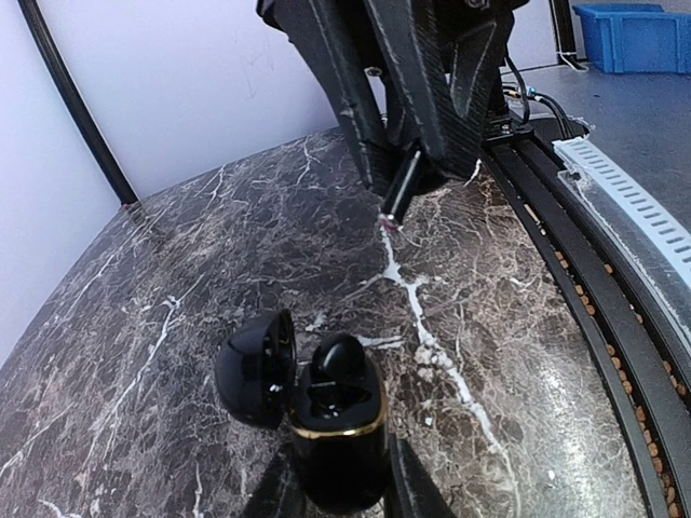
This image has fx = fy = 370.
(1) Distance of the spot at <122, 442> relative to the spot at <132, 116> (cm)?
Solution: 71.0
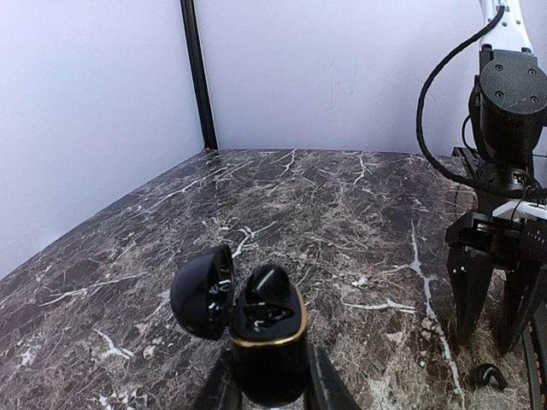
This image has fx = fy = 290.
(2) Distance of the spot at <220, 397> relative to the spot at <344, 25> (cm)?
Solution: 76.3
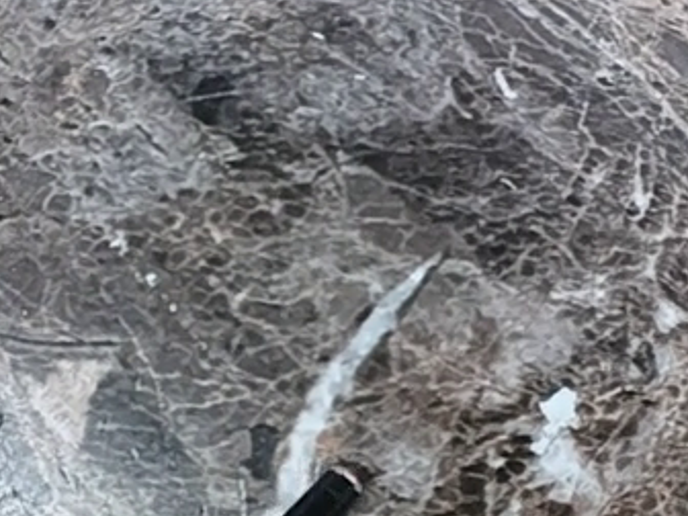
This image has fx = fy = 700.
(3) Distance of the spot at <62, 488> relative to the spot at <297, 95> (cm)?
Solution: 7.8
